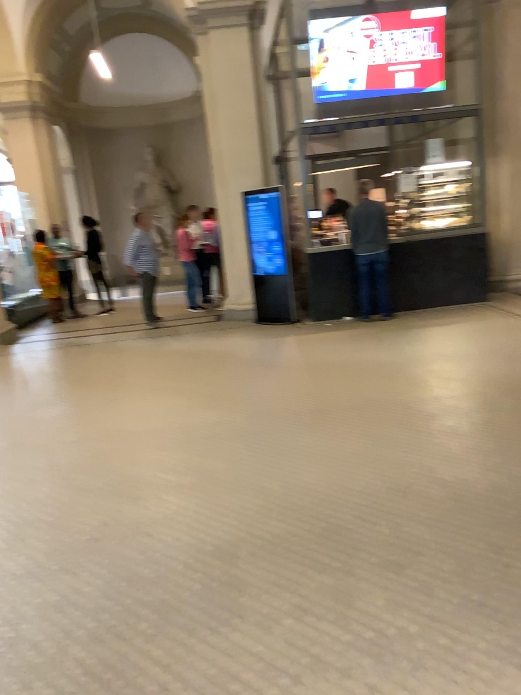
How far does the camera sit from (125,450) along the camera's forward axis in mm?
3916

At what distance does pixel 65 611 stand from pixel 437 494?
71.1 inches

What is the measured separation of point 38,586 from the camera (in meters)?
2.50

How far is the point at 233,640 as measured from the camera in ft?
6.76

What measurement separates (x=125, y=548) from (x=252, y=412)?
5.96ft

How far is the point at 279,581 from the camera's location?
7.73ft

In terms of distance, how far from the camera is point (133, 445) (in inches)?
157

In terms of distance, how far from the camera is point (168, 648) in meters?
2.05

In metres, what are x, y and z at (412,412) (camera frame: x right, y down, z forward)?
(1.06, 0.47, 4.06)

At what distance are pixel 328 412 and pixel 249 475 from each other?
42.4 inches

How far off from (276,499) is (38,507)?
4.45ft

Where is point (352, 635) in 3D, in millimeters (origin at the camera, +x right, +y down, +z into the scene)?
(320, 1016, 2025)

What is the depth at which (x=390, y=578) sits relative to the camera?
2301mm

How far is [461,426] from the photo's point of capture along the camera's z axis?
3736 millimetres

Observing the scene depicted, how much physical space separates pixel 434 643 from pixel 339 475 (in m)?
1.32

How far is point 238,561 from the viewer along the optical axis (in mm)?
2516

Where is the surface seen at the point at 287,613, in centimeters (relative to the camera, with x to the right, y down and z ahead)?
(10, 100, 216)
